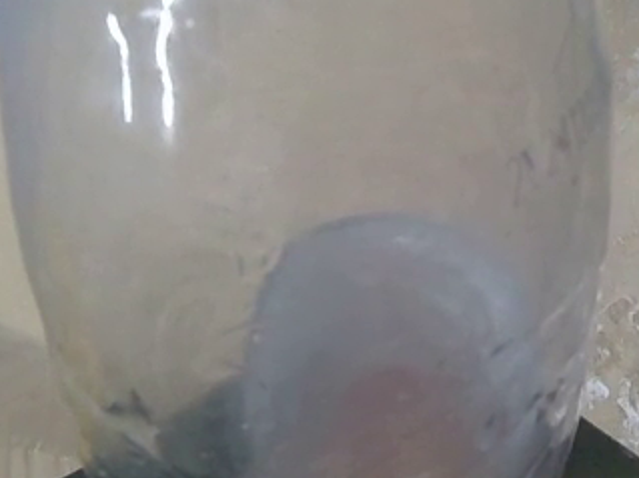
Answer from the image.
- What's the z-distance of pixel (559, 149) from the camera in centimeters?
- Roughly 30.8 cm.
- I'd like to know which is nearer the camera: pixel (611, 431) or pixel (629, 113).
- Going with pixel (611, 431).
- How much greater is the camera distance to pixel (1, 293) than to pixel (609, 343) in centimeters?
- 18.8 cm, approximately.
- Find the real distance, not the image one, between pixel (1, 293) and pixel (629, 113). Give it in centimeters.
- Straight line: 35.2 cm.
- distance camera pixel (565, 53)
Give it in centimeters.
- It's 33.4 cm away.
